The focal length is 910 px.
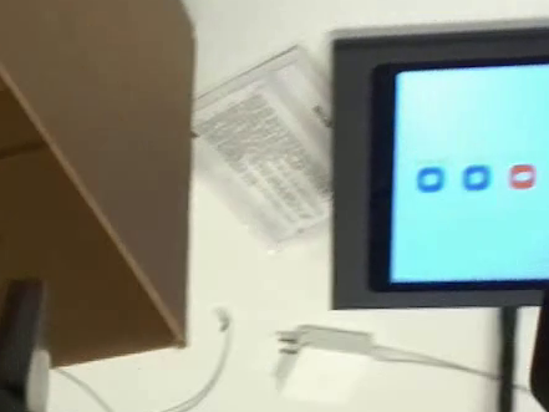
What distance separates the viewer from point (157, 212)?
45.9 cm

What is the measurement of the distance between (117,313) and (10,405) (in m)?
0.379

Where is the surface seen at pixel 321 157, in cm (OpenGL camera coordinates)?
(3.5, 3.8, -72.8)

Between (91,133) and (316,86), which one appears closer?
(91,133)

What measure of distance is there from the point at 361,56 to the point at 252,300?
290 millimetres

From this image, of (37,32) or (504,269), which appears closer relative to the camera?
(37,32)

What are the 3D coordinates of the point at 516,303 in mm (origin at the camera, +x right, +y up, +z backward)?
(185, -76, -760)

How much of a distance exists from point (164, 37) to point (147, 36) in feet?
0.121

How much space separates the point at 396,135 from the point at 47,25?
1.188ft

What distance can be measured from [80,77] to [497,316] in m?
0.582

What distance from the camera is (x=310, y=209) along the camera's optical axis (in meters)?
0.769

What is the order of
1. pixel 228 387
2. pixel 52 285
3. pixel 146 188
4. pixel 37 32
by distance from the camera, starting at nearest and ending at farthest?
pixel 37 32 → pixel 146 188 → pixel 52 285 → pixel 228 387

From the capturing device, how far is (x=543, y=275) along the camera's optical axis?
29.31 inches

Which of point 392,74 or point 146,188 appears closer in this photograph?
point 146,188

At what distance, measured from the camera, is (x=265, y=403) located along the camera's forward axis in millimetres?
993

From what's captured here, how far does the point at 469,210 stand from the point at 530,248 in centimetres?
5.8

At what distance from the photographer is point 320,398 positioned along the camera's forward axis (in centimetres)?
98.4

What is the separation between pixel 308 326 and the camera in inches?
35.09

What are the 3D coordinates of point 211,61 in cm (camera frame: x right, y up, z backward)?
(-4.7, 10.6, -67.1)

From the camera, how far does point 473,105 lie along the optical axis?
680 millimetres

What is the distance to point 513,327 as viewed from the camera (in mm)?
868

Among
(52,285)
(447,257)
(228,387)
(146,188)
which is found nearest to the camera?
(146,188)

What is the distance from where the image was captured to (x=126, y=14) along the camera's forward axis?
49.1 centimetres
